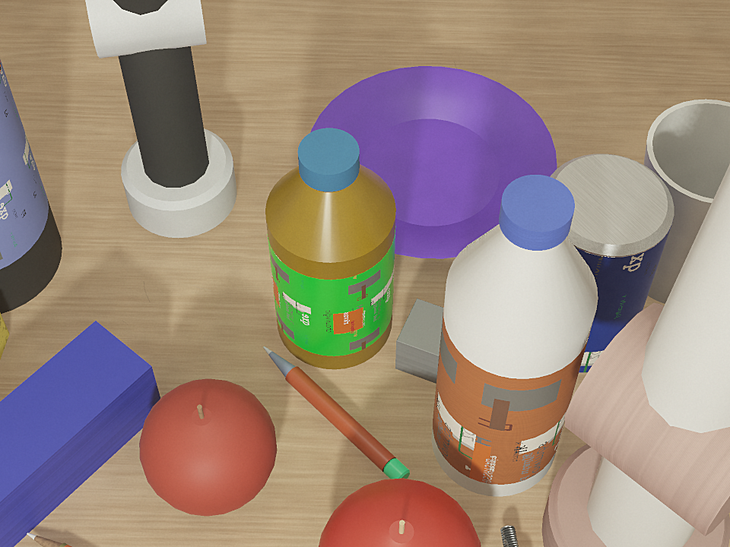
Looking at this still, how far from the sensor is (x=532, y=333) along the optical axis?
0.53 metres

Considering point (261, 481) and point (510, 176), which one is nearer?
point (261, 481)

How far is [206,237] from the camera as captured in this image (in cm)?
75.5

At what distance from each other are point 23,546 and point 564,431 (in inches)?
11.67

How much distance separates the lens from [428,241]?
29.02 inches

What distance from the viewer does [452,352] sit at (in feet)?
1.87

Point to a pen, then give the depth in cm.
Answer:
(341, 418), 67.1 cm

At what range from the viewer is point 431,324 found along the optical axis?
2.237ft

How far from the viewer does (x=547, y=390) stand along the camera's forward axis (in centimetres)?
56.7

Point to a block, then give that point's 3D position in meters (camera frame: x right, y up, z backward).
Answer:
(420, 341), at (0.031, -0.038, -0.676)

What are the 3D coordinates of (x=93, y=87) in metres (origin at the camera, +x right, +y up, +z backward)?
(-0.183, 0.125, -0.827)

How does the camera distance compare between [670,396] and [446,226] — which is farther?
[446,226]

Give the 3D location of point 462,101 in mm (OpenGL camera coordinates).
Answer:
(64, 113, -805)

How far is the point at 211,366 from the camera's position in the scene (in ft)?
2.30

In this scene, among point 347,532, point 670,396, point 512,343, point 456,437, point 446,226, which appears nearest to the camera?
point 670,396

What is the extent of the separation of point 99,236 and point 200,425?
0.641ft

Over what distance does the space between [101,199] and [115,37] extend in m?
0.17

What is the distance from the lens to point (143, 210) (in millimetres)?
737

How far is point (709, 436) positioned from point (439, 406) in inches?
6.49
